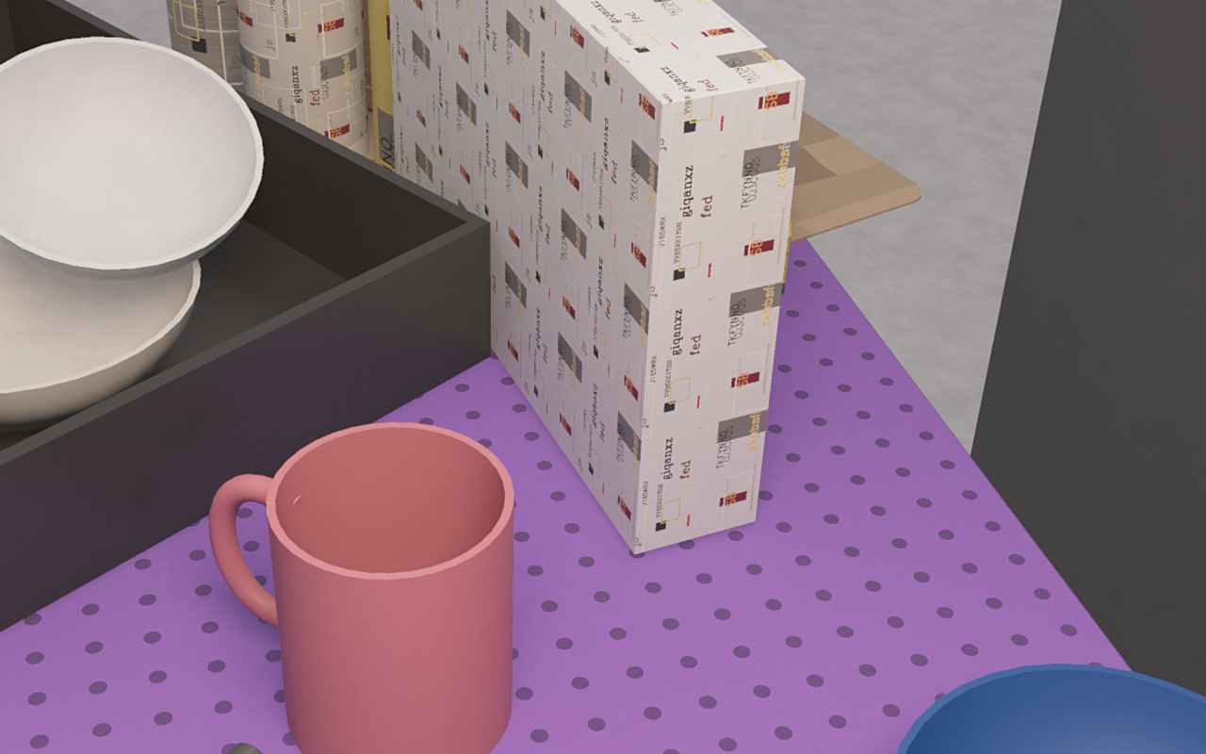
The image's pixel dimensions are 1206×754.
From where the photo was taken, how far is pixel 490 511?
63.2cm

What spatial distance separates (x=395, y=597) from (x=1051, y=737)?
24.0 centimetres

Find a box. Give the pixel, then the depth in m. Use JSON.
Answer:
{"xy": [618, 229], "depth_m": 0.670}

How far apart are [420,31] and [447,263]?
12.9cm

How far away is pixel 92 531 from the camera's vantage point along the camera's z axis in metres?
0.694

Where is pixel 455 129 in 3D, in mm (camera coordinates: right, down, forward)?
(-70, -117, 827)

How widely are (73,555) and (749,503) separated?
10.91 inches

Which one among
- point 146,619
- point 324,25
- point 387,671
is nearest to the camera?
point 387,671

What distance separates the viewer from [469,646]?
599 mm

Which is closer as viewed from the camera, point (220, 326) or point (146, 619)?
point (146, 619)

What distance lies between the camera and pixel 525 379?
2.664 feet

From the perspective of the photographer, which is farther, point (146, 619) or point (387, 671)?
point (146, 619)

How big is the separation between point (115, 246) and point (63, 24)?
232mm

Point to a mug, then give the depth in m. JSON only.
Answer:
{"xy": [384, 629], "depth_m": 0.579}

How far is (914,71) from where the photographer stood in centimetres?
325.6

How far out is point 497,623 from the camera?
0.608m

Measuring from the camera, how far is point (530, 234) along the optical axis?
30.00 inches

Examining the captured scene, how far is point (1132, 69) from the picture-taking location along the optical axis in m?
1.107

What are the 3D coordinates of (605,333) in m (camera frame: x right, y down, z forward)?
(0.001, -0.018, 0.706)
